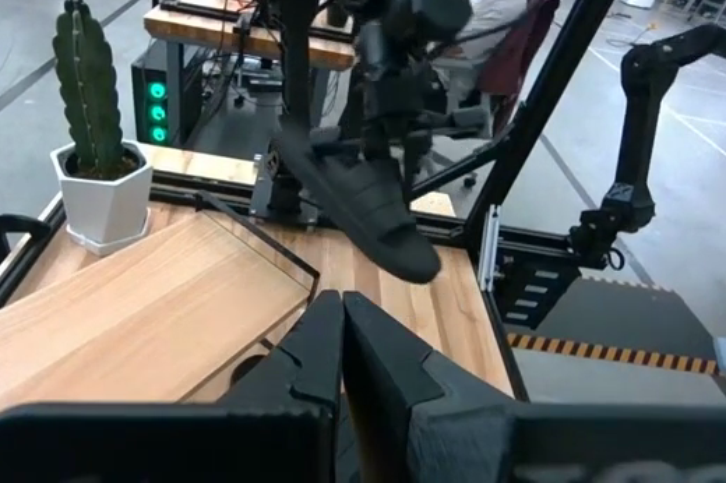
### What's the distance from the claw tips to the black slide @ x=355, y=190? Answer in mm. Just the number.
387

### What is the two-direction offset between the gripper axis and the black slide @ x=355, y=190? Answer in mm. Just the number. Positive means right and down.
(40, 66)

